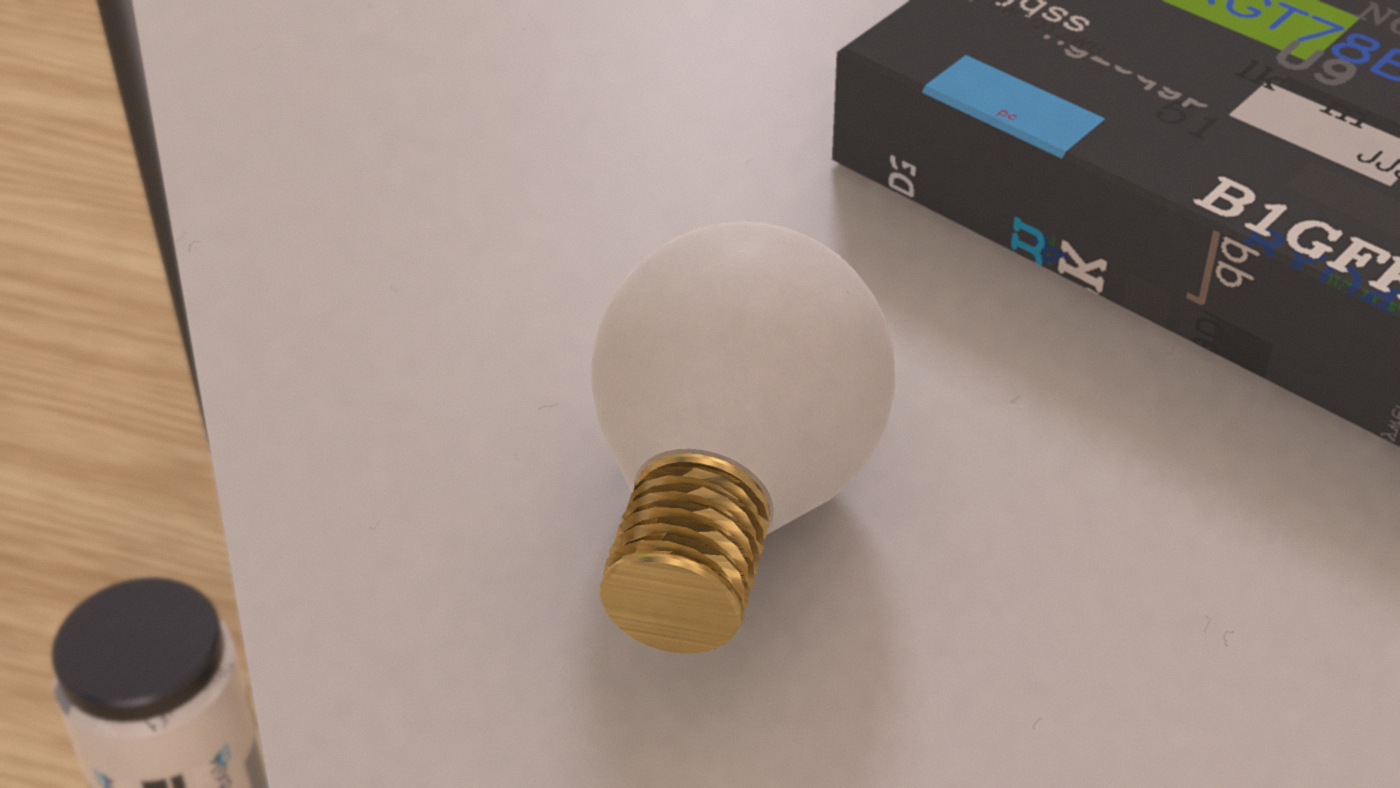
Input: The spot at (x=92, y=588) is further than the jar at (x=155, y=690) by how much (centimetres)? Leave out the unit.
Output: 20
Input: What's the distance from my viewpoint to the bulb at (x=729, y=416) (centimetres)? Leave out the unit.
Output: 24
Input: Distance of the spot at (x=695, y=41) from the lens (centimetres)? Leave out the unit.
Output: 34
Input: For my depth test, please say which of the spot at (x=1166, y=472) and the spot at (x=48, y=513) is the farther object.
Output: spot at (x=48, y=513)
Input: The spot at (x=838, y=669) or the spot at (x=153, y=714), which one's closer?
Output: spot at (x=838, y=669)
Input: Estimate depth: the spot at (x=1171, y=54). Answer in centimetres. Leave out the unit.
Output: 30
Input: Length of the straight line joining the bulb at (x=729, y=416) and the jar at (x=155, y=690) (centimetres)? Leave out the unit.
Output: 69
Input: The spot at (x=48, y=513) to the spot at (x=1171, y=54), how far (centimetres)? Leave out the unit.
Output: 93
